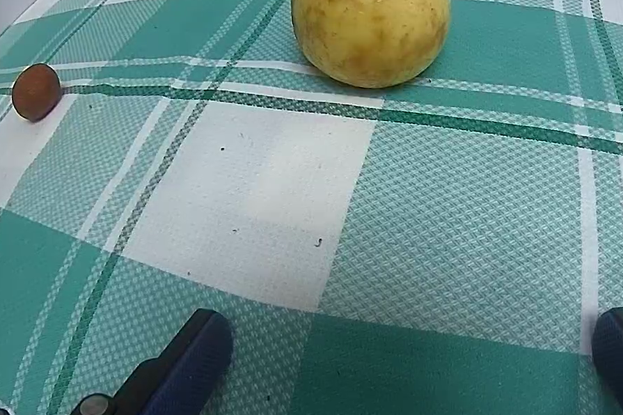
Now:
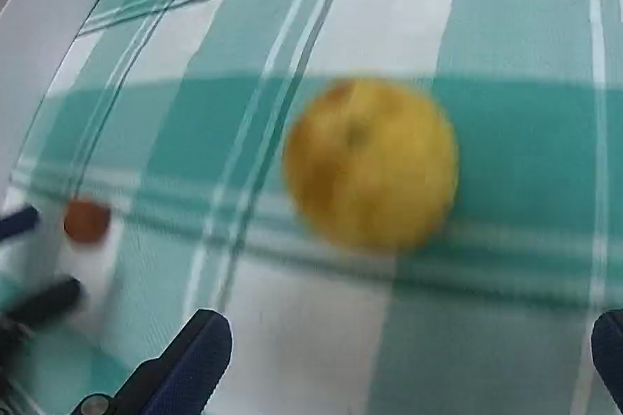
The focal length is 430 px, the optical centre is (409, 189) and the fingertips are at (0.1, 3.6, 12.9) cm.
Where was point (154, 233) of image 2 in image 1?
[113, 96]
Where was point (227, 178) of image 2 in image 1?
[206, 52]
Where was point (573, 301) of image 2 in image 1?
[562, 136]
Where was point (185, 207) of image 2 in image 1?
[154, 75]
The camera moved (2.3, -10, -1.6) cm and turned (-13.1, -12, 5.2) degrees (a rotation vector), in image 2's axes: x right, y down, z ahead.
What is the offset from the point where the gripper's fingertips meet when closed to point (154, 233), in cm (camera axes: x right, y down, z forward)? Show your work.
Match in image 1: (113, 96)
Lens distortion: too large to triangulate
Estimated depth ≈ 20.6 cm
Right of the camera ≈ -14.1 cm
Down from the camera ≈ 2.4 cm
Offset = (right, down, depth) - fingertips = (-14.1, 2.4, 20.6) - (0.1, 3.6, 12.9) = (-14.2, -1.2, 7.7) cm
Between the fingers? no
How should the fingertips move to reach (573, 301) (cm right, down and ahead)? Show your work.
Match in image 1: (562, 136)
Lens distortion: noticeable, but triangulation still works here
Without the rotation = (562, 136) rotated by (13.1, 12, -5.2) degrees = (677, -2)
Parallax in y = -2 - 301 = -303 px
Pixels from centre = -2 - 189 = -191 px
Depth = (focal length × move down - pixels from centre × move ahead) / parallax = (430 × (-10) - (-191) × (-1.6)) / (-303) = (-4300 - 305.6) / (-303) = -4605.6 / (-303) = 15.2 cm
Right of the camera ≈ 6.3 cm
Down from the camera ≈ 4.3 cm
Offset = (right, down, depth) - fingertips = (6.3, 4.3, 15.2) - (0.1, 3.6, 12.9) = (6.2, 0.7, 2.3) cm
Between the fingers? no
